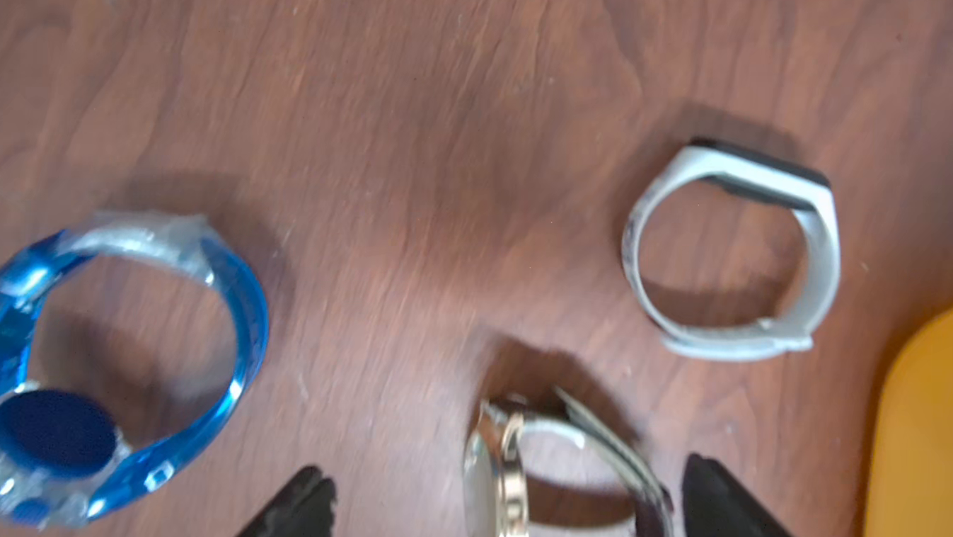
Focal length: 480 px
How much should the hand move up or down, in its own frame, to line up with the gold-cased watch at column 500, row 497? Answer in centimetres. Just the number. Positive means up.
-3.8
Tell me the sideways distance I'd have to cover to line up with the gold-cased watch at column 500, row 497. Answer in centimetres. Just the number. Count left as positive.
0.4
